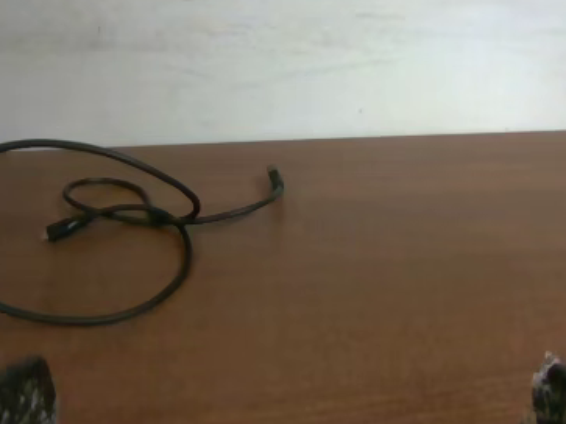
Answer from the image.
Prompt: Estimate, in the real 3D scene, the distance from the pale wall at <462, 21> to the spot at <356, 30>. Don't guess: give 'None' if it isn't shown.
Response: Going straight from the pale wall at <462, 21> to the spot at <356, 30> covers 12.3 cm.

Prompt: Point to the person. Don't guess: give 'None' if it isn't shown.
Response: None

